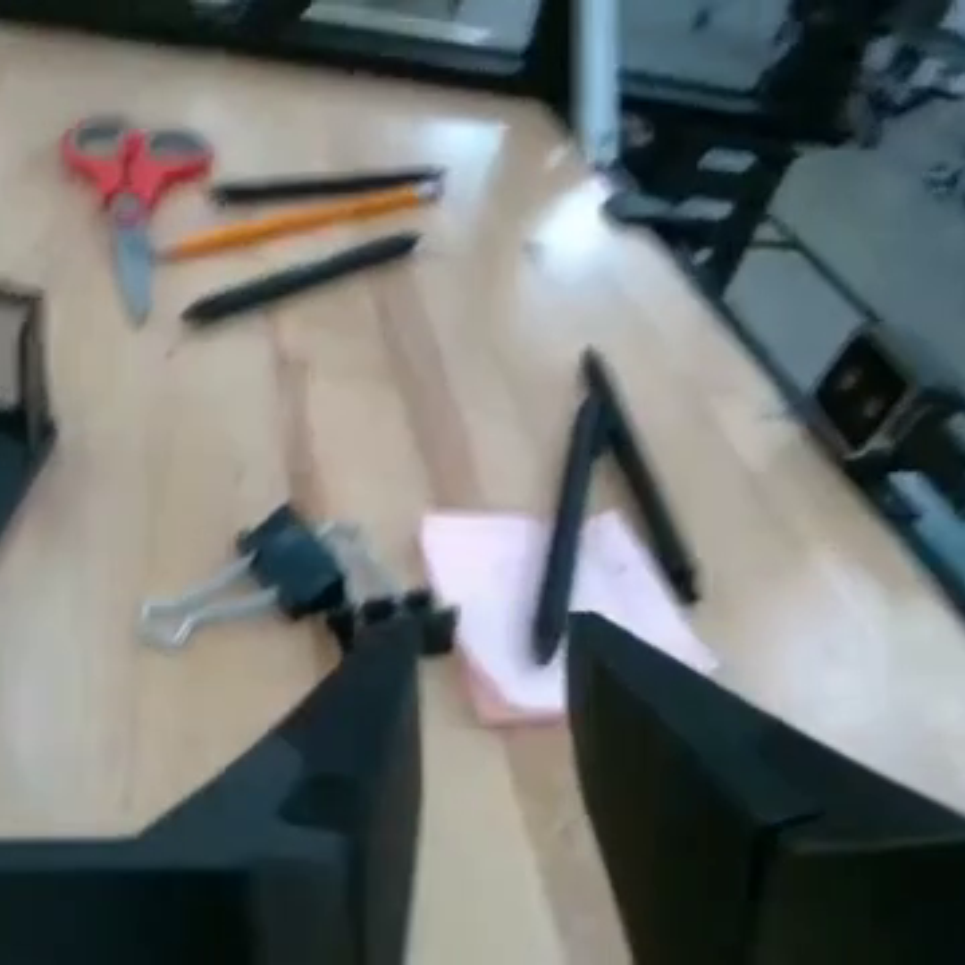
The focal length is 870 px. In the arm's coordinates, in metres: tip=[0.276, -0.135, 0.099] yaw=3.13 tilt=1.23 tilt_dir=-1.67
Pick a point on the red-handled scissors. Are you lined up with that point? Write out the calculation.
Red-handled scissors: at (132, 178)
Where the gripper would land if lowered vertically: below the picture
Error right in the picture: about -0.120 m
Error up in the picture: about 0.339 m
Picture right, in the arm's axes = (cos(yaw), sin(yaw)) = (cos(3.13), sin(3.13)) = (-1.000, 0.012)
Picture up, in the arm's axes = (-sin(yaw), cos(yaw)) = (-0.012, -1.000)
Move = error right * picture right + error up * picture up = -0.120 * (-1.000, 0.012) + 0.339 * (-0.012, -1.000) = (0.116, -0.340) m
Target = tip + move = (0.276, -0.135) + (0.116, -0.340) = (0.392, -0.475) m
Distance to move = sqrt(0.116^2 + (-0.340)^2) = 0.359 m
Lined up (within 0.02 m)? 0.359 >= 0.02, so no
